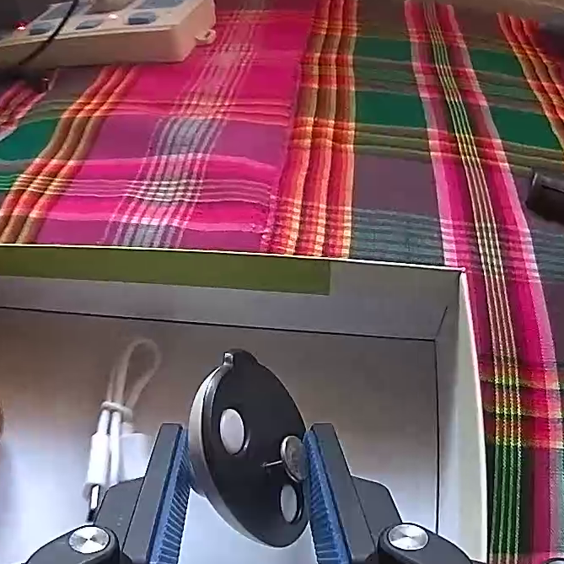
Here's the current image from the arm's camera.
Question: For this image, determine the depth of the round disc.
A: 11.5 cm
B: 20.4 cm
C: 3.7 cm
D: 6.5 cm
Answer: A

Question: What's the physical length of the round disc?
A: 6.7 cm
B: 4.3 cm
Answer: B

